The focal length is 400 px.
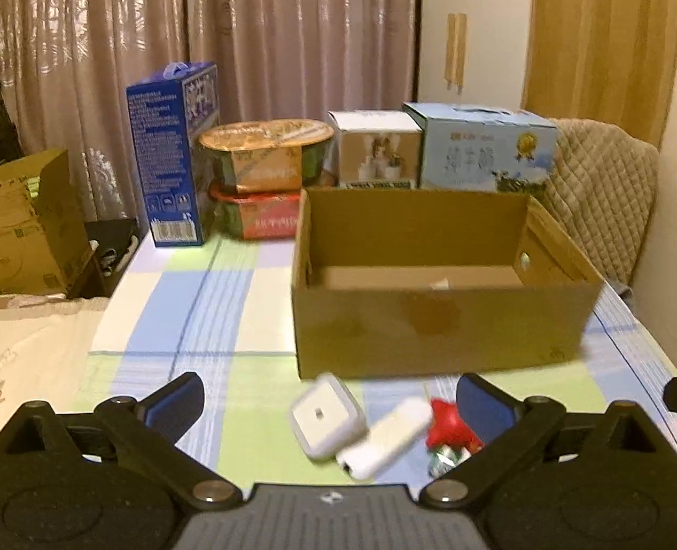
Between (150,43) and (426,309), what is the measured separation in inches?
59.16

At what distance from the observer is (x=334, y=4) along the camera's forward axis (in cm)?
122.0

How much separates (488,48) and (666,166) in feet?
1.91

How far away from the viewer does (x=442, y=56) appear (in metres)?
1.11

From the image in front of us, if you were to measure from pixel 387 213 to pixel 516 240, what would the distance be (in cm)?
21.0

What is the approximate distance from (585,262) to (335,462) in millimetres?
345

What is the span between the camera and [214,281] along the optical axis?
0.56 m

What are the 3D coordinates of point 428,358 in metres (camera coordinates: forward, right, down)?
(0.405, 0.095, 0.088)

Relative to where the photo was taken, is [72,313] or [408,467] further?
[72,313]

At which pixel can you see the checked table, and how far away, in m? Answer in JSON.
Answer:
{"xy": [212, 315], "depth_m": 0.503}

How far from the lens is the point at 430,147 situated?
0.60 meters

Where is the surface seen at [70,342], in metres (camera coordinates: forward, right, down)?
(0.793, -0.643, 0.160)

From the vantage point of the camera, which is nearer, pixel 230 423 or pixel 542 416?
pixel 542 416

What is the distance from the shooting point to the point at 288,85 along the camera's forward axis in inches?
55.70

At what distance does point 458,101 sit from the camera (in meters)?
1.06

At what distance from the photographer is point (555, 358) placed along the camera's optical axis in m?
0.42

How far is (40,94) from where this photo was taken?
4.050ft

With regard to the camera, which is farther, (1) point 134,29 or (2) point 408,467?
(1) point 134,29

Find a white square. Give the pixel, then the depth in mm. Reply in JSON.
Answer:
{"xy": [326, 417], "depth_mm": 339}

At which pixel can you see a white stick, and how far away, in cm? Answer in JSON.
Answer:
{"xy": [386, 439], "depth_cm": 34.6}
